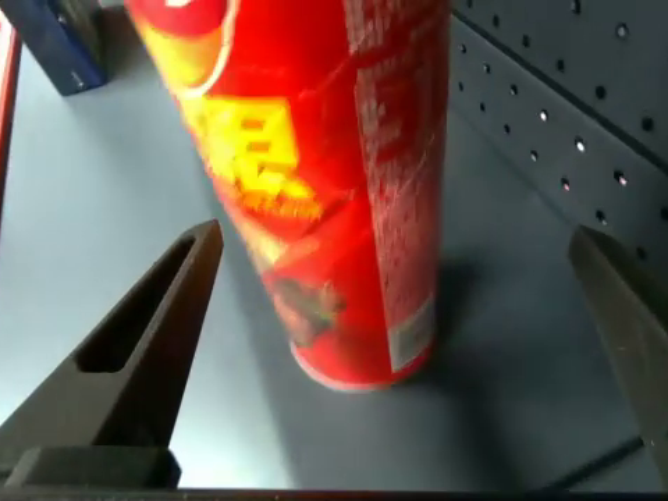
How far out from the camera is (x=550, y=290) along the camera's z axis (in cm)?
21.2

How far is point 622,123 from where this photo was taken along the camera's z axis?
0.167 metres

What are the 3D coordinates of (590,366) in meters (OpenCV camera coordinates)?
(0.111, 0.050, 0.189)

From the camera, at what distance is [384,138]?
9.8 cm

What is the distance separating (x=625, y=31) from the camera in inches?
5.98

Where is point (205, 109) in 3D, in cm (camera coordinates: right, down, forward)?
(-2.6, -2.8, 9.4)

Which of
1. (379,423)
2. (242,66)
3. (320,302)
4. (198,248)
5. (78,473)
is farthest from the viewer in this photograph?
(379,423)

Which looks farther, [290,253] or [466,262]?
[466,262]

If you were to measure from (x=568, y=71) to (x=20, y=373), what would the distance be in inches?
11.34

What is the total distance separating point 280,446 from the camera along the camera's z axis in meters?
0.190

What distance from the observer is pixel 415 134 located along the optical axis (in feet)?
0.336

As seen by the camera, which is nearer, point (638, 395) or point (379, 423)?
point (638, 395)

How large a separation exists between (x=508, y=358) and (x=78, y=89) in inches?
14.59

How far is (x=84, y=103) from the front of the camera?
364 mm

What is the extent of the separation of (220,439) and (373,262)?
0.388 feet

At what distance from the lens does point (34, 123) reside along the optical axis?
35.9 centimetres

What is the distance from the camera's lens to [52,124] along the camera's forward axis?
35.6 centimetres

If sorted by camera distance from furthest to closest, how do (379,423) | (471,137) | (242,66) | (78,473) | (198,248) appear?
1. (471,137)
2. (379,423)
3. (198,248)
4. (242,66)
5. (78,473)

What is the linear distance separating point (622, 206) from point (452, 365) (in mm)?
99

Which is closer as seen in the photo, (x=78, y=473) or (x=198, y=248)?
(x=78, y=473)

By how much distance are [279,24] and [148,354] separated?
0.197 ft

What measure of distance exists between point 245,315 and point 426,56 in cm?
17.3

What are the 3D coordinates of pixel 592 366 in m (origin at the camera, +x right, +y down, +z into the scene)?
(0.111, 0.050, 0.188)
